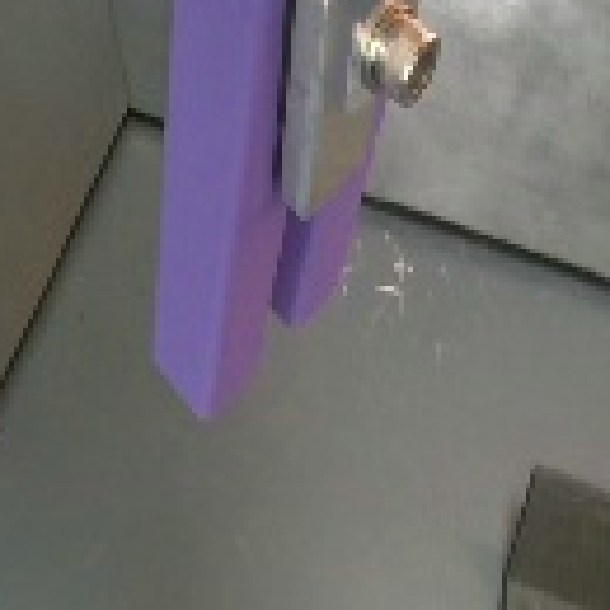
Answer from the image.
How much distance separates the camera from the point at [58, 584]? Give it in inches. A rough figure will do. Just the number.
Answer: 13
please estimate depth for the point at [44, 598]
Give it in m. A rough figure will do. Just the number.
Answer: 0.31
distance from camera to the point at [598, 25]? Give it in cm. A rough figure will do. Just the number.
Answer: 41
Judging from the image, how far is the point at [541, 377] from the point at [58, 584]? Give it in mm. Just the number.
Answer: 254
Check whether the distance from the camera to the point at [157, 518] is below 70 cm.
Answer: yes
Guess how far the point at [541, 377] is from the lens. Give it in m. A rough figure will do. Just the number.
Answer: 0.40
